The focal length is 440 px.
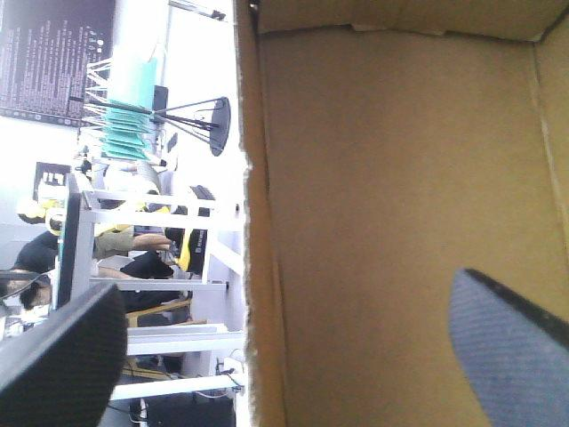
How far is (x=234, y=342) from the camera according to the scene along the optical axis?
2147mm

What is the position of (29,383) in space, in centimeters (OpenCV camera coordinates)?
(-4.4, 3.4, 7.8)

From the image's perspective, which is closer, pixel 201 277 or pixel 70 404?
pixel 70 404

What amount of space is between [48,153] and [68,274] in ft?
10.36

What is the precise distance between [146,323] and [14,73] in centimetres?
278.4

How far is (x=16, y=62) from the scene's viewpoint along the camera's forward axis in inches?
168.97

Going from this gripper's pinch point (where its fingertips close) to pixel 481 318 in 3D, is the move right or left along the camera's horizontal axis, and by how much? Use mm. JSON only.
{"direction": "right", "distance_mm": 45}

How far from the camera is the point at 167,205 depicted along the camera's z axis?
3126 mm

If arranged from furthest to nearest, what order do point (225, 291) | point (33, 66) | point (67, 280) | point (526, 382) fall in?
point (33, 66) > point (225, 291) > point (67, 280) > point (526, 382)

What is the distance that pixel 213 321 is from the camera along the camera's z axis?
10.215 ft

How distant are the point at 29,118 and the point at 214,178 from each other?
7.491 ft

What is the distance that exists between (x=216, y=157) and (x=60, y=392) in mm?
3300

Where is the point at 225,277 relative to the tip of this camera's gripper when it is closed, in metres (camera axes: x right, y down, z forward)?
(-0.383, 0.557, 2.908)

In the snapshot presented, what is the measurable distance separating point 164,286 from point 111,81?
156.8 cm

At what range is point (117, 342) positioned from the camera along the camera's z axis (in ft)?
0.38

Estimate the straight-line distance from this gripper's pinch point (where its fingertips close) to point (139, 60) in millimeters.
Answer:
3538

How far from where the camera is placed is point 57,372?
88mm

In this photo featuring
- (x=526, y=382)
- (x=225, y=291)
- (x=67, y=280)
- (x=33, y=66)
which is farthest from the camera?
(x=33, y=66)

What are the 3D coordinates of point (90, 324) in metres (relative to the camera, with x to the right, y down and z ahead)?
(-0.043, 0.030, 0.100)

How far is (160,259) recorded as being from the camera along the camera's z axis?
3600 millimetres

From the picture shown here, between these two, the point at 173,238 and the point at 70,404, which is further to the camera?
the point at 173,238

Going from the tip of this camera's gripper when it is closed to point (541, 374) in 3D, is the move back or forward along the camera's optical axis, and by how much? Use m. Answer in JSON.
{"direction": "back", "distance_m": 0.039}

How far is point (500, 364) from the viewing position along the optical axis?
96 millimetres

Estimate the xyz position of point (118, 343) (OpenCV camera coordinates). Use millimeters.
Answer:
(-42, 39, 115)

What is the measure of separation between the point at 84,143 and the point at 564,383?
4.06 m

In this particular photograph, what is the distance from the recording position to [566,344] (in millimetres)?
79

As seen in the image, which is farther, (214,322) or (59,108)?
(59,108)
